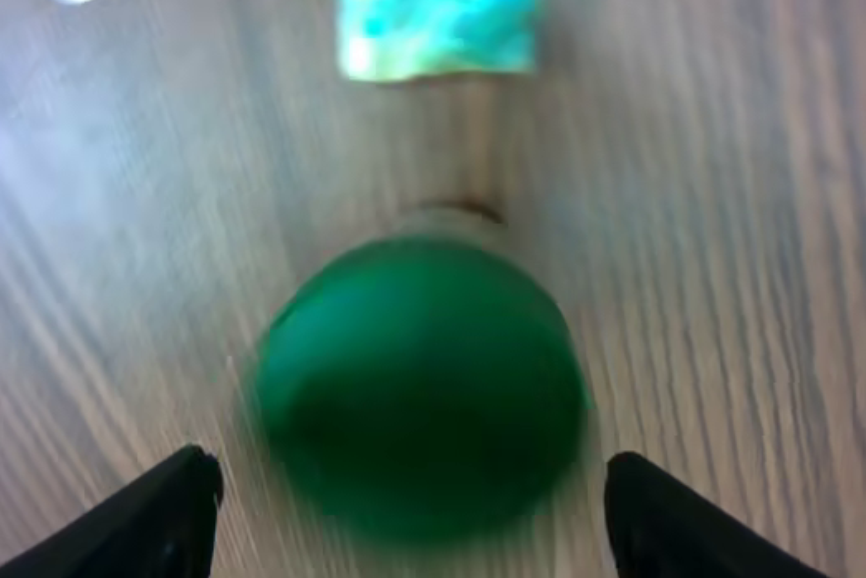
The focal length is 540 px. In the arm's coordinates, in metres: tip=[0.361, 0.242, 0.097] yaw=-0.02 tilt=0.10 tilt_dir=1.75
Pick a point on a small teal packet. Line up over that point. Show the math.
Small teal packet: pixel (416, 28)
Going straight down, the gripper lands at: (431, 285)
Gap right in the image ≈ -0.005 m
Gap up in the image ≈ 0.081 m
Image right, in the arm's axes = (cos(yaw), sin(yaw)) = (cos(-0.02), sin(-0.02)) = (1.000, -0.020)
Image up, in the arm's axes = (-sin(yaw), cos(yaw)) = (0.020, 1.000)
Move = gap right × image right + gap up × image up = -0.005 × (1.000, -0.020) + 0.081 × (0.020, 1.000) = (-0.003, 0.081) m
Goal = tip + move = (0.361, 0.242) + (-0.003, 0.081) = (0.358, 0.323) m
Length of the move = √((-0.003)² + 0.081²) = 0.081 m
Already lined up (within 0.02 m)? 0.081 ≥ 0.02, so no
